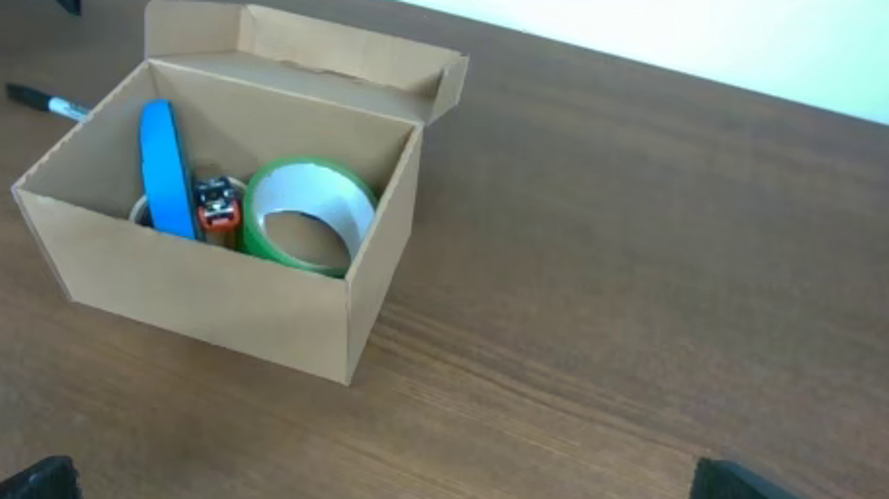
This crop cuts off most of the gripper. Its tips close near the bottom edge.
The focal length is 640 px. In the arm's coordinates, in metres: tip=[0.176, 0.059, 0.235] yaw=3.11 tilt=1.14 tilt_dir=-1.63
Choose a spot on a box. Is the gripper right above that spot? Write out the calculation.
Box: pixel (287, 84)
Going straight down, the gripper lands: below the image
Error right in the image ≈ -0.064 m
Error up in the image ≈ 0.336 m
Image right, in the arm's axes = (cos(yaw), sin(yaw)) = (cos(3.11), sin(3.11)) = (-1.000, 0.032)
Image up, in the arm's axes = (-sin(yaw), cos(yaw)) = (-0.032, -1.000)
Move = error right · image right + error up · image up = -0.064 · (-1.000, 0.032) + 0.336 · (-0.032, -1.000) = (0.053, -0.338) m
Target = tip + move = (0.176, 0.059) + (0.053, -0.338) = (0.229, -0.279) m
Length of the move = √(0.053² + (-0.338)²) = 0.342 m
Lined up (within 0.02 m)? 0.342 ≥ 0.02, so no
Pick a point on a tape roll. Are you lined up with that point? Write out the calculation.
Tape roll: pixel (305, 184)
Going straight down, the gripper lands: below the image
Error right in the image ≈ -0.047 m
Error up in the image ≈ 0.273 m
Image right, in the arm's axes = (cos(yaw), sin(yaw)) = (cos(3.11), sin(3.11)) = (-1.000, 0.032)
Image up, in the arm's axes = (-sin(yaw), cos(yaw)) = (-0.032, -1.000)
Move = error right · image right + error up · image up = -0.047 · (-1.000, 0.032) + 0.273 · (-0.032, -1.000) = (0.038, -0.275) m
Target = tip + move = (0.176, 0.059) + (0.038, -0.275) = (0.214, -0.216) m
Length of the move = √(0.038² + (-0.275)²) = 0.278 m
Lined up (within 0.02 m)? 0.278 ≥ 0.02, so no
